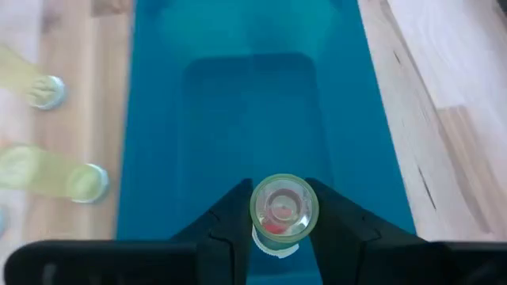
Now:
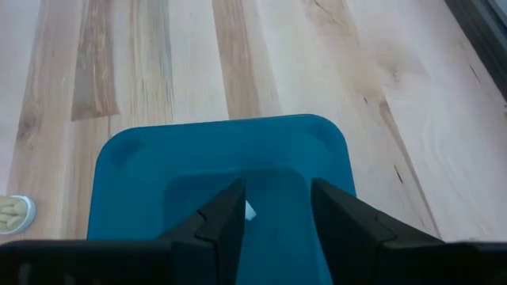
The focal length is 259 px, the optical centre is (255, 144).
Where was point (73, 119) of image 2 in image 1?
[93, 16]
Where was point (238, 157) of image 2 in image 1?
[255, 33]
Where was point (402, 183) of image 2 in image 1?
[401, 66]
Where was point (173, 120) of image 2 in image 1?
hidden
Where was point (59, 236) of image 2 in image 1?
[88, 111]
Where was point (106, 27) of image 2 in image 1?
out of view
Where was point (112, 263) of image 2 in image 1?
on the gripper
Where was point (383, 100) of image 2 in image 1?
out of view
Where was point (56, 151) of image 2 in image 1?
[79, 43]
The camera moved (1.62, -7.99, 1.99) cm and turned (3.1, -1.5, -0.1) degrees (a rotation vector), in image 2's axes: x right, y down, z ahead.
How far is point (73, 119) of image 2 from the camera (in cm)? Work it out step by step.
Match in image 1: (93, 16)
Lens distortion: small
With the camera's turn undone = (93, 16) rotated by (-3.1, 1.5, 0.1) degrees = (106, 35)
Shift in y = 35 − 119 = -84 px
Pixels from centre = 35 − 144 = -109 px
Depth = (focal length × move down − pixels from centre × move ahead) / shift = (259 × (-7.99) − (-109) × 1.99) / (-84) = (-2069.41 − (-216.91)) / (-84) = -1852.5 / (-84) = 22.1 cm
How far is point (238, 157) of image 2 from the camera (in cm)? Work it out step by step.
Match in image 1: (255, 33)
Lens distortion: small
With the camera's turn undone = (255, 33) rotated by (-3.1, 1.5, 0.1) degrees = (262, 49)
Shift in y = 49 − 157 = -108 px
Pixels from centre = 49 − 144 = -95 px
Depth = (focal length × move down − pixels from centre × move ahead) / shift = (259 × (-7.99) − (-95) × 1.99) / (-108) = (-2069.41 − (-189.05)) / (-108) = -1880.36 / (-108) = 17.4 cm
